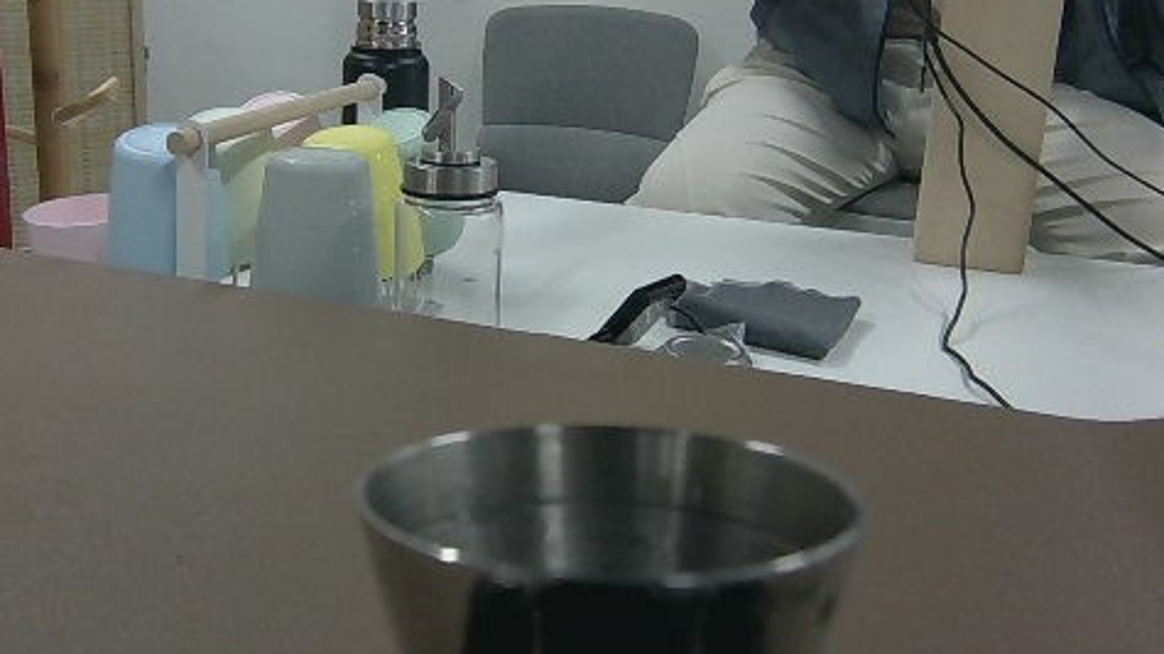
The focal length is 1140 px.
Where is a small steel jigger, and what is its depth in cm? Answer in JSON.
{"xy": [611, 601], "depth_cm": 19.2}
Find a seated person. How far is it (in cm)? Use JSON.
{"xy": [839, 11], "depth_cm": 137.8}
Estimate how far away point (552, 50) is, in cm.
229.6
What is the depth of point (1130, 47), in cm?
133.4
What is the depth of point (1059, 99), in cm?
133.0
